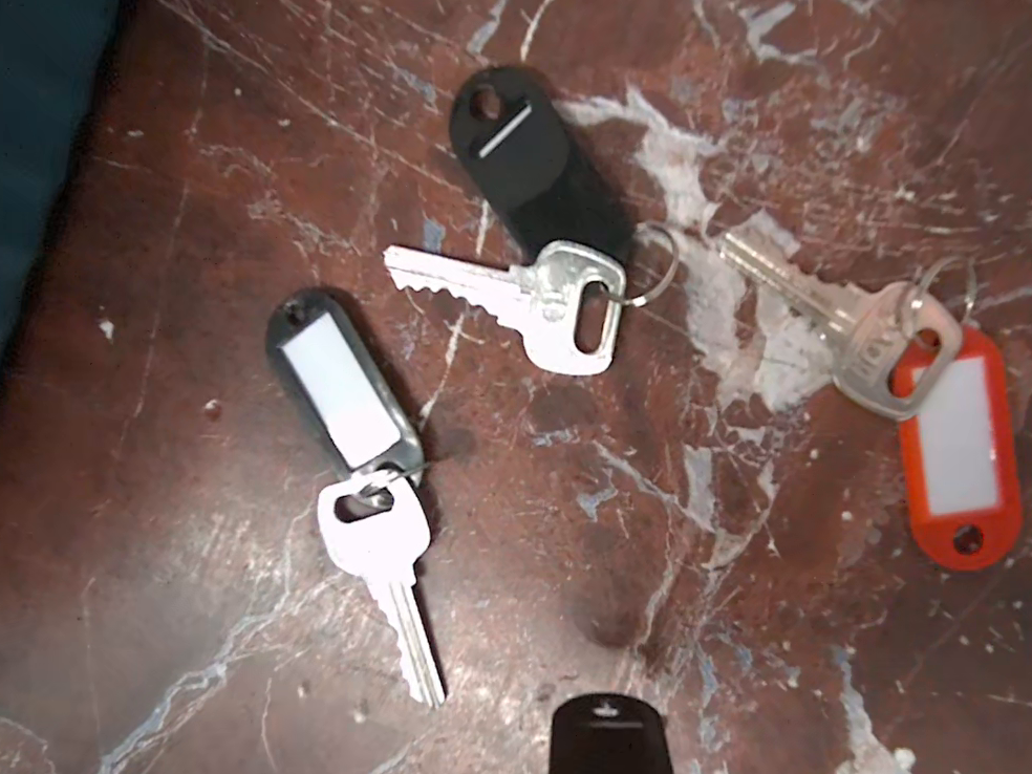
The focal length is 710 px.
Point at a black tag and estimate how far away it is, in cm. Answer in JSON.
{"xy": [553, 198], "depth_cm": 14.9}
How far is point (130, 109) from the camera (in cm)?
15.5
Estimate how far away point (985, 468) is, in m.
0.151
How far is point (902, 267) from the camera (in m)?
0.150
